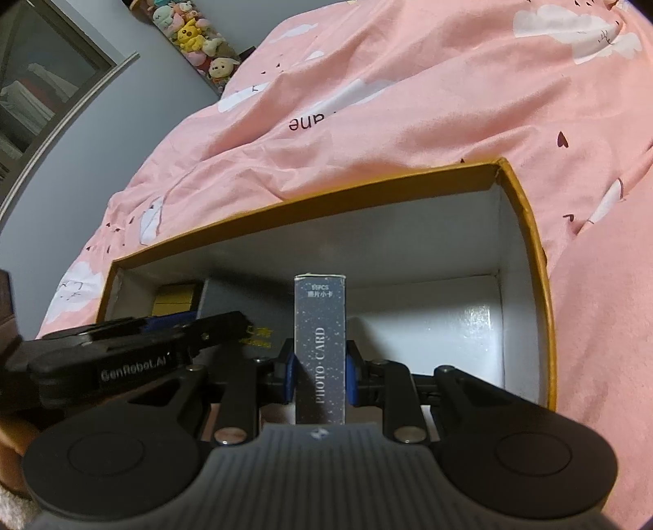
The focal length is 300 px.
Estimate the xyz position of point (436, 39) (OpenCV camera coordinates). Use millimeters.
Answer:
(137, -281, 263)

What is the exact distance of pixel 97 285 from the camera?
396 millimetres

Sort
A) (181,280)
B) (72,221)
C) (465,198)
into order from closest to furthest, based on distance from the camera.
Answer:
(465,198)
(181,280)
(72,221)

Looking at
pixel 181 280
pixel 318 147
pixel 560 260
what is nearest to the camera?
pixel 560 260

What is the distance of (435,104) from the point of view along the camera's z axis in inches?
9.03

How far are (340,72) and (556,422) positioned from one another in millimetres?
420

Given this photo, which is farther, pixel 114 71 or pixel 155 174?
pixel 114 71

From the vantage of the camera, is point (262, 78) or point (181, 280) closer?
point (181, 280)

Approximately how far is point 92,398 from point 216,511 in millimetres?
108

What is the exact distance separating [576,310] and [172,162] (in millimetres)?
540

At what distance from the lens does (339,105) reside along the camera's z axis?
332 millimetres

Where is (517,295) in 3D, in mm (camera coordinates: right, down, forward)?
(91, 9, 121)

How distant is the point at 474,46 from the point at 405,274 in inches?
12.04

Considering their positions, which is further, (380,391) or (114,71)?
(114,71)

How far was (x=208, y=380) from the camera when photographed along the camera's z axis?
0.275 feet

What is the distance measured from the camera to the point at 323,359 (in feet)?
0.397

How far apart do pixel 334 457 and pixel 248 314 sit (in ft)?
0.601

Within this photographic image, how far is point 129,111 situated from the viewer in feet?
3.923

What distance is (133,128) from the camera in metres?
1.233

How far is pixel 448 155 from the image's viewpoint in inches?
8.98

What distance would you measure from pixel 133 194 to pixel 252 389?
54.9 cm

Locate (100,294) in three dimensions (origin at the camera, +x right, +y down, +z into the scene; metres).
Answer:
(-0.331, 0.029, 0.370)

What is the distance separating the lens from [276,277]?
0.222 m
